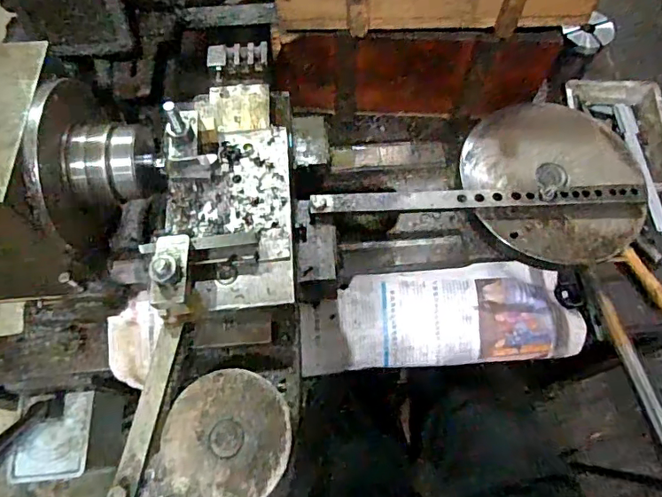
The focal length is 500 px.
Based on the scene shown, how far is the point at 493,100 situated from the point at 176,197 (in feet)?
1.462

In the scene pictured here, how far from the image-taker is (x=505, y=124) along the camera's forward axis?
0.552m

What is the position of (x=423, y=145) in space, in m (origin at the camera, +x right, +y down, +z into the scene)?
(0.105, -0.119, 0.564)

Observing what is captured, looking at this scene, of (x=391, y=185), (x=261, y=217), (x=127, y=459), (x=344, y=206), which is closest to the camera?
(x=127, y=459)

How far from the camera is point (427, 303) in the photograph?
590mm

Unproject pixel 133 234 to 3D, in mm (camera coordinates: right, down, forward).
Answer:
(-215, -18, 550)

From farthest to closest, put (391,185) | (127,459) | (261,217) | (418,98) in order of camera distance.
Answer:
(418,98) → (391,185) → (261,217) → (127,459)

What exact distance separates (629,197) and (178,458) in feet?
1.559

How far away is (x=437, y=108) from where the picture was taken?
2.306 feet

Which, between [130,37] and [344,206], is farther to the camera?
[130,37]

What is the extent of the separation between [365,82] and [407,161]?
0.518 ft

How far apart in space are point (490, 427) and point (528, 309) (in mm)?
146

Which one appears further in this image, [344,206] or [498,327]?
[498,327]

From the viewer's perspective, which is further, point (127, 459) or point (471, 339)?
point (471, 339)

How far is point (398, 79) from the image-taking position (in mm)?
657

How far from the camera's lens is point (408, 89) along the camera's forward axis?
67.5 cm

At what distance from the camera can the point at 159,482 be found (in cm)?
40.4

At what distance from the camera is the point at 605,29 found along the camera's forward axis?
0.672 metres

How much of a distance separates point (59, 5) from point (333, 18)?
31.2 cm

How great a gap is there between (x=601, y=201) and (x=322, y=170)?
29.3cm

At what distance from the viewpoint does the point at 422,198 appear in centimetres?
50.7

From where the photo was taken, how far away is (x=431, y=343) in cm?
59.2

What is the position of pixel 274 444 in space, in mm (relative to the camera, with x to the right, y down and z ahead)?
(-43, 146, 409)
